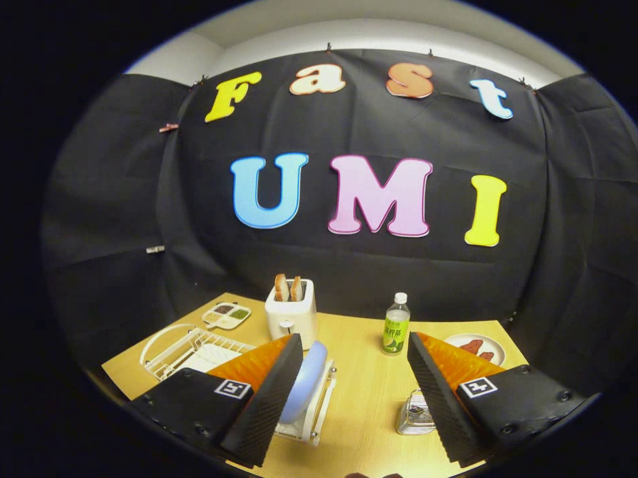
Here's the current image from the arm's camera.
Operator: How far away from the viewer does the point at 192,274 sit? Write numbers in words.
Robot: nine hundred three millimetres
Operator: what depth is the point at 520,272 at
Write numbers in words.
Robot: five hundred eighty-six millimetres
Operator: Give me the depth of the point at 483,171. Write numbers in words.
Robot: five hundred sixty-nine millimetres
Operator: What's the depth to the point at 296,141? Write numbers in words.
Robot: seven hundred two millimetres
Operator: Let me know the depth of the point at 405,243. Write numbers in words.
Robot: six hundred seventy-two millimetres
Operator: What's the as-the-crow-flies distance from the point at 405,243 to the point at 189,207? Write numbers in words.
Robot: nine hundred nineteen millimetres
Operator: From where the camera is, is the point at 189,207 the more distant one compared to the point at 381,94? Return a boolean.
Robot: true
